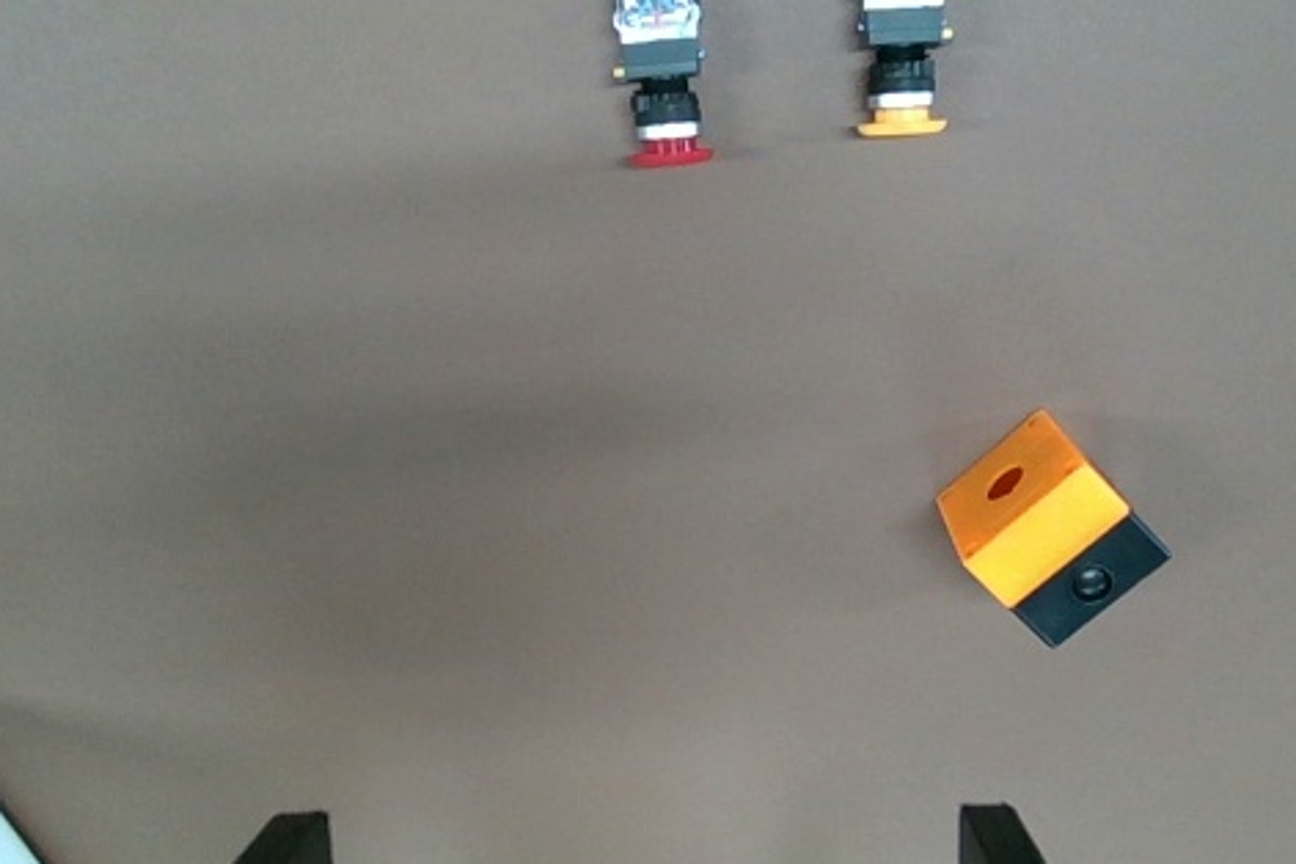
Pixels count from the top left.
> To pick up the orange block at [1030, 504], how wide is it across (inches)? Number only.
2.8
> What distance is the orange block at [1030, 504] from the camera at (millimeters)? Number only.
480
